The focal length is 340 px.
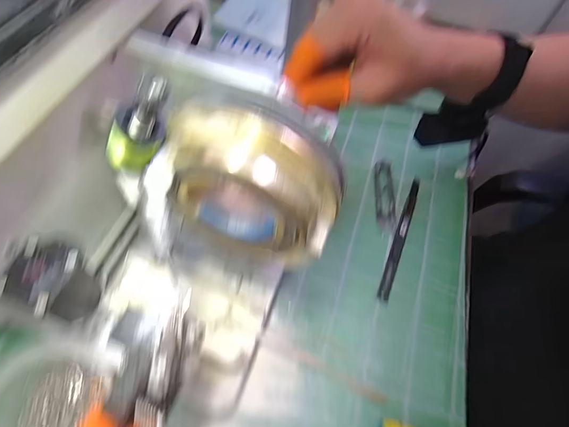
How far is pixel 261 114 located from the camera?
0.556 ft

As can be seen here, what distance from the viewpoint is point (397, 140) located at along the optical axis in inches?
17.13

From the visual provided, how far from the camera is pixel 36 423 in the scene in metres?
0.25

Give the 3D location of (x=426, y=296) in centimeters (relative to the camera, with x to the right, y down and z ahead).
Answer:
(13.9, 8.2, 35.0)

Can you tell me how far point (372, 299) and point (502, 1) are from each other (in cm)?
47.3

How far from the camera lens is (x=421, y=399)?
30.1 centimetres

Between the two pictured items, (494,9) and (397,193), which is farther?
(494,9)

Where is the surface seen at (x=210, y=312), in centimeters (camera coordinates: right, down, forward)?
(-6.3, 8.3, 28.7)

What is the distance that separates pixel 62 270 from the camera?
0.21 meters

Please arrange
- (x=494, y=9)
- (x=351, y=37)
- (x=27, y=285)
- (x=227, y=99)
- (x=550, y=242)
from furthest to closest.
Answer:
(x=494, y=9) → (x=550, y=242) → (x=351, y=37) → (x=27, y=285) → (x=227, y=99)

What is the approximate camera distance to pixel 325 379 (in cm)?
29.8

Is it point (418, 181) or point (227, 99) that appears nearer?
point (227, 99)

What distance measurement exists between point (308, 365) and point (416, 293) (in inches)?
5.17

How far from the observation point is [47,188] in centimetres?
24.8

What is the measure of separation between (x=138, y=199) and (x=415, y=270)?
0.28 meters

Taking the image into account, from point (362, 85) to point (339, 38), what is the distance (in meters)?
0.04

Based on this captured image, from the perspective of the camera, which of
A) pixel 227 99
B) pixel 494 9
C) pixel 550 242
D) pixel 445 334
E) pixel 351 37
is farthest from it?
pixel 494 9

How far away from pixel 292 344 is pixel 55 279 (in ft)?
0.64

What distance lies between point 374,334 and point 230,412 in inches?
5.64

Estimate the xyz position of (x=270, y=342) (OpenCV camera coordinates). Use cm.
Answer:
(-1.3, 11.5, 30.6)

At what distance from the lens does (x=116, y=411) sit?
0.528 feet

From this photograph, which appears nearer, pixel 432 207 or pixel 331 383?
pixel 331 383

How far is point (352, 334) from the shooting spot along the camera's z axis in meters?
0.32
